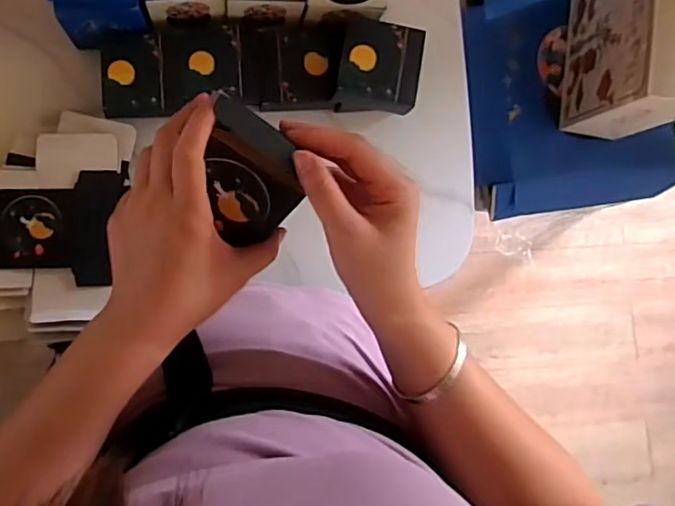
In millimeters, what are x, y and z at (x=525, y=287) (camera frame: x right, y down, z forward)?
(455, 69, 1492)

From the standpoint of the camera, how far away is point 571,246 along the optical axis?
149.5 centimetres

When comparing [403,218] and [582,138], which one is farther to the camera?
[582,138]

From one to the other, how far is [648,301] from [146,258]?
4.779 ft

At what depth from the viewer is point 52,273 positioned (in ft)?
1.960

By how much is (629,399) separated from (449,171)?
1.083 metres

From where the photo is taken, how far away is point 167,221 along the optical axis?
35.3cm

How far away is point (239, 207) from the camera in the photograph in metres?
0.394

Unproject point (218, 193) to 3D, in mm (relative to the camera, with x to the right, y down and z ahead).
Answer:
(-82, -42, 387)

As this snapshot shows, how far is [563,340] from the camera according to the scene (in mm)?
1507

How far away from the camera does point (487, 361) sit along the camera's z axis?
1.473 m

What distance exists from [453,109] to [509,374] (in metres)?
0.958

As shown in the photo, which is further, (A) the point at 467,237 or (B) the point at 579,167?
(B) the point at 579,167

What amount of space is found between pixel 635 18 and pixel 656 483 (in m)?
1.154

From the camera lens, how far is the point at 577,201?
1.016 metres

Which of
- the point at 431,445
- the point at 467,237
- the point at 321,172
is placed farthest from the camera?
the point at 467,237

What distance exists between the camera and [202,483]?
299mm

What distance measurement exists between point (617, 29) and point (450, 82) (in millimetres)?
354

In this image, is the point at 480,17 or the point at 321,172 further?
the point at 480,17

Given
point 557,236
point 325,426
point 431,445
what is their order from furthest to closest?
point 557,236
point 431,445
point 325,426

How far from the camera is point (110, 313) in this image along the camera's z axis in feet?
1.212

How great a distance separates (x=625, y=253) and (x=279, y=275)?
3.754 feet

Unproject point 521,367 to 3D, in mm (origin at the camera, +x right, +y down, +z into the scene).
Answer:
(436, 259, 1501)
